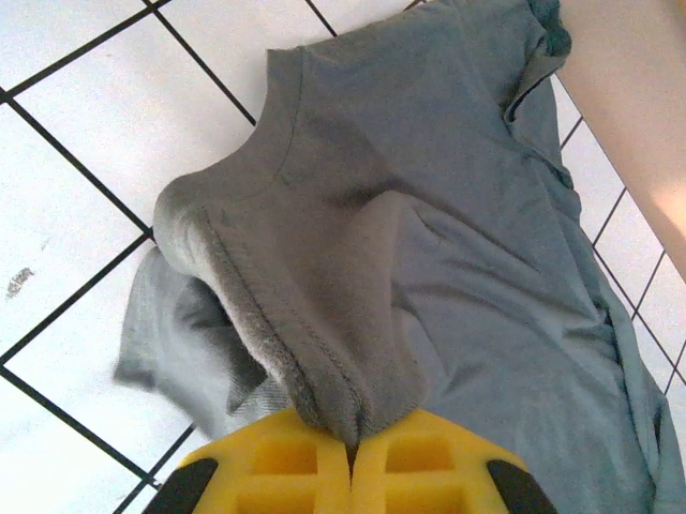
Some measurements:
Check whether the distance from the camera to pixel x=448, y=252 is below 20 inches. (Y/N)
Y

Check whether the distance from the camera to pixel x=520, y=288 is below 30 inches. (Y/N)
Y

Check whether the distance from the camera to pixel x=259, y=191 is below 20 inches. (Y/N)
Y

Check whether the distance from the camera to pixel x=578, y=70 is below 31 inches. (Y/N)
Y

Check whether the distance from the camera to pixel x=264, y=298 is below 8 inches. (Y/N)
Y

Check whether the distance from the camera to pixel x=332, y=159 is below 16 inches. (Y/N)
Y

